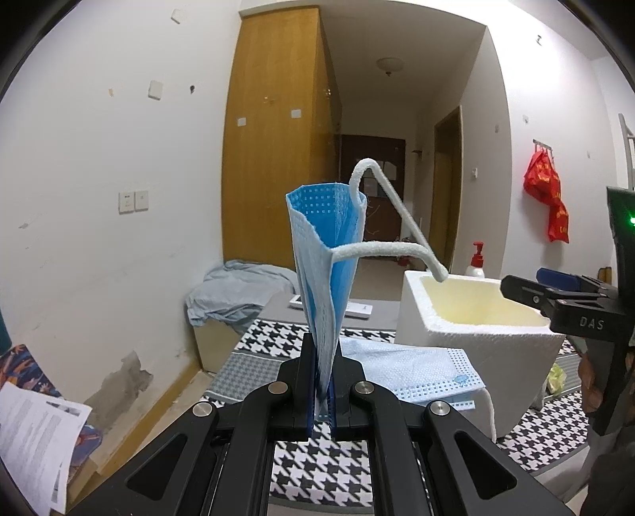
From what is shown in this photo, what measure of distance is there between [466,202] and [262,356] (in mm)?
2101

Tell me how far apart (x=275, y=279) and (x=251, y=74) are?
1.41 metres

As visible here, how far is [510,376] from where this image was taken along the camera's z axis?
6.76 inches

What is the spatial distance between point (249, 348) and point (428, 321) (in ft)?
1.06

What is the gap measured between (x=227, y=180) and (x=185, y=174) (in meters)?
0.40

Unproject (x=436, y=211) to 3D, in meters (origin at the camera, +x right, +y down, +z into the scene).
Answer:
(1.419, -0.777, 2.642)

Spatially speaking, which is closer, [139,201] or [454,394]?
[454,394]

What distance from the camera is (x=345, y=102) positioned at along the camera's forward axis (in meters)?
3.19

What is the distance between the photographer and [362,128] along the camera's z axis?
3428mm

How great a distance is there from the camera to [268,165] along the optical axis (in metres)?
1.39

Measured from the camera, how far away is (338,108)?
2.83 metres

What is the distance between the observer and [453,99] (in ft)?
5.62

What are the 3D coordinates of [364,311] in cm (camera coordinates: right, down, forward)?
(10.1, 8.0, 54.3)

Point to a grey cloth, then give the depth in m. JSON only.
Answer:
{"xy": [238, 293], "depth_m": 1.233}

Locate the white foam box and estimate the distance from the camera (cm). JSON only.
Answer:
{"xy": [468, 337], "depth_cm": 17.2}

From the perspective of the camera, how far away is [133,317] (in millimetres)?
816

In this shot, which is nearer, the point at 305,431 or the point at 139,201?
the point at 305,431

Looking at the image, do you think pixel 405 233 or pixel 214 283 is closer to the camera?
pixel 214 283

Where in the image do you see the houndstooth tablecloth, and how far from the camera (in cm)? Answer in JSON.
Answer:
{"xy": [278, 337], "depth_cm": 45.8}

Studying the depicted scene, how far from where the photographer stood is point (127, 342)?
2.529 feet

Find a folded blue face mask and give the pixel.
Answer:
[325,258]
